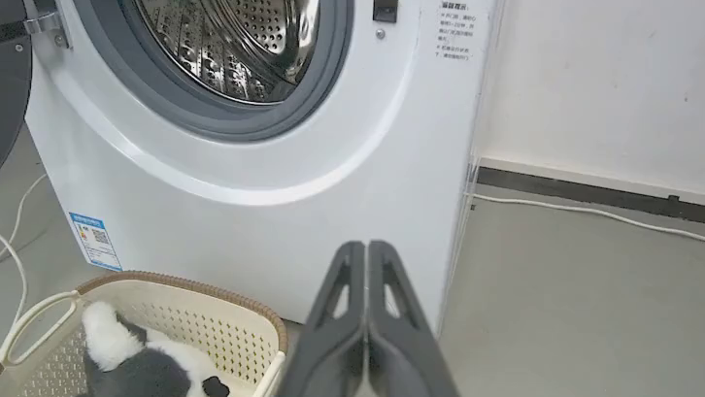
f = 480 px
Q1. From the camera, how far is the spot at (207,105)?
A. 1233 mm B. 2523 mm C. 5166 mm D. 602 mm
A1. D

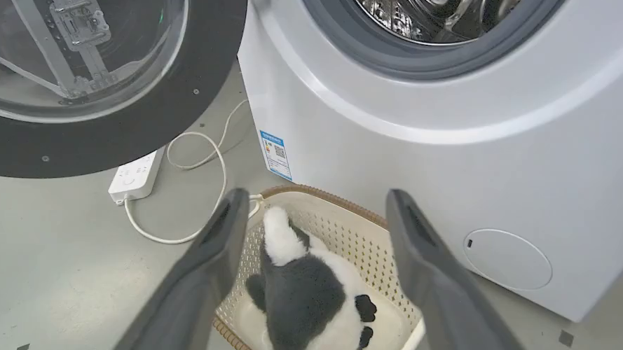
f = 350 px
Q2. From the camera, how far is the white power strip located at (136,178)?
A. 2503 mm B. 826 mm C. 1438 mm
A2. B

